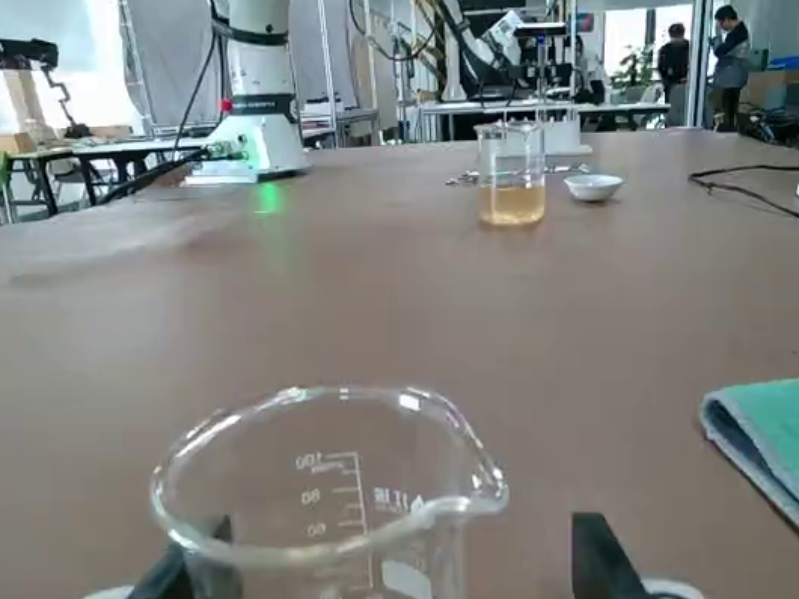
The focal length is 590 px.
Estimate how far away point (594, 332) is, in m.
0.339
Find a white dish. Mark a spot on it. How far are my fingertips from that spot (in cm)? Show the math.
Where the fingertips would meet: pixel (405, 516), depth ~ 15.6 cm
White dish: pixel (588, 187), depth ~ 69.3 cm
Ahead = object depth - fingertip depth = 69.3 - 15.6 = 53.7 cm
Right of the fingertips ~ 18.8 cm
Down from the fingertips ~ -20.2 cm
Distance = sqrt(ahead**2 + right**2 + down**2) = sqrt(53.7**2 + 18.8**2 + (-20.2)**2) = 60.4 cm
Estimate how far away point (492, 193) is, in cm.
61.0
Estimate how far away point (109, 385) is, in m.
0.306
